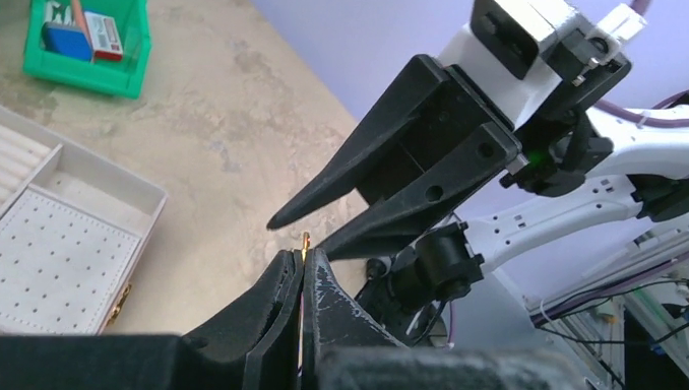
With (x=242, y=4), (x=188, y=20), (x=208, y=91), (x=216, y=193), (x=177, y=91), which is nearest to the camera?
(x=216, y=193)

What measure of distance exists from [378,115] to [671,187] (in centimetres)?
40.5

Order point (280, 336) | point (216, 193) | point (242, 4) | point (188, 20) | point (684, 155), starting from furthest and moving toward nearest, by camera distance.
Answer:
1. point (242, 4)
2. point (188, 20)
3. point (216, 193)
4. point (684, 155)
5. point (280, 336)

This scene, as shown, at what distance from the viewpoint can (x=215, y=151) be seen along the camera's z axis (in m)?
0.591

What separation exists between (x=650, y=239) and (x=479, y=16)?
704mm

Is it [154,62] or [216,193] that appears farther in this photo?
[154,62]

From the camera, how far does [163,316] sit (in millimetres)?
426

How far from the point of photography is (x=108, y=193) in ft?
1.348

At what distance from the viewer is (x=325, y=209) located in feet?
2.189

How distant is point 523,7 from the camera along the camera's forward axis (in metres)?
0.190

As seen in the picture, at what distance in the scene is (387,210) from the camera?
8.94 inches

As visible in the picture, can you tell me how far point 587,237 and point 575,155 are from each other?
0.536 metres

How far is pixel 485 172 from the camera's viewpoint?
216 millimetres

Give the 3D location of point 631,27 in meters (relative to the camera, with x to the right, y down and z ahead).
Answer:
(0.137, -0.080, 0.210)

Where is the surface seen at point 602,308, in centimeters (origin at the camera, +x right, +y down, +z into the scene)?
(61.6, 27.1, 107.0)

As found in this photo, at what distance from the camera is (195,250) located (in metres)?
0.489

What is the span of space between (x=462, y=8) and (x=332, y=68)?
0.274 metres

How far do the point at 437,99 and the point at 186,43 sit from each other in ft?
1.877

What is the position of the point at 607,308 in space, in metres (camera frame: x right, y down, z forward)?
(0.638, 0.275, 1.087)

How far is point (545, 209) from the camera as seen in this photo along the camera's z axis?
535 millimetres

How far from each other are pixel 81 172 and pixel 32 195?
61 mm

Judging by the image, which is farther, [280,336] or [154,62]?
[154,62]

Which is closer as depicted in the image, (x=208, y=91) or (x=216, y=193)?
(x=216, y=193)
